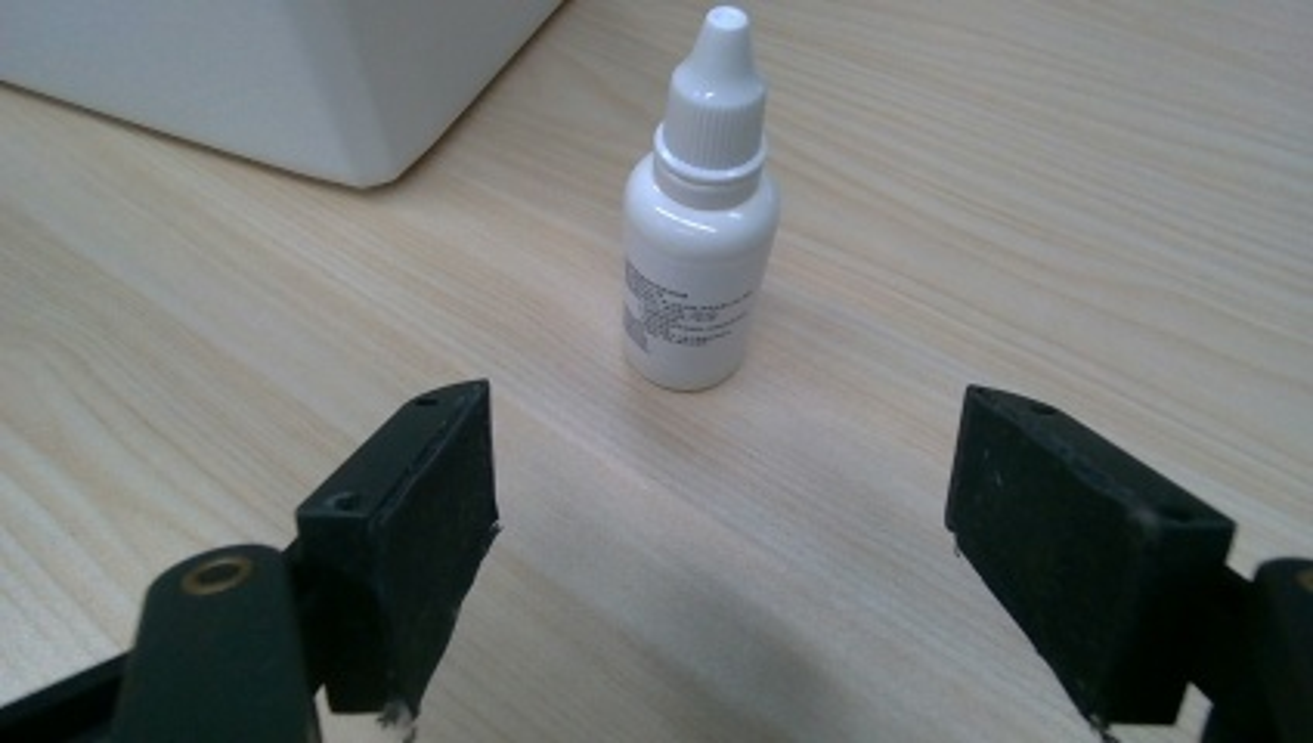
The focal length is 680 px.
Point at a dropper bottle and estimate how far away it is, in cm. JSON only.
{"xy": [701, 230], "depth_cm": 12.6}
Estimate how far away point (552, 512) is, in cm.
14.8
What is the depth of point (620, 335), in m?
0.176
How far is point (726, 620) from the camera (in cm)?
13.7
